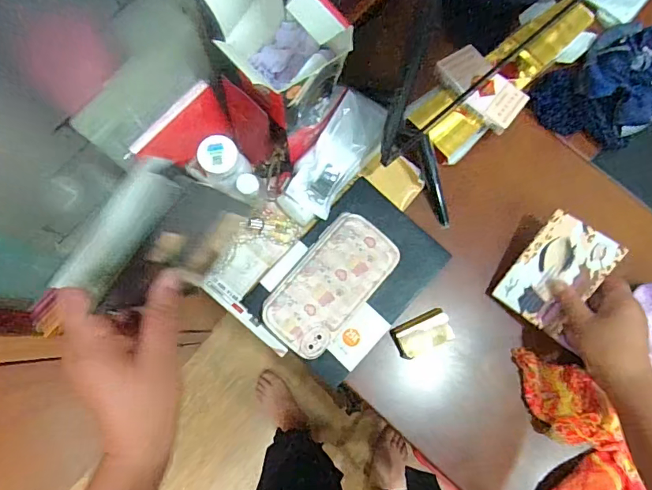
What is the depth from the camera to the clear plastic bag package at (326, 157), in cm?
52.2
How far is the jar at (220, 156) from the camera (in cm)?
46.7
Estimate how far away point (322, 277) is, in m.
0.492
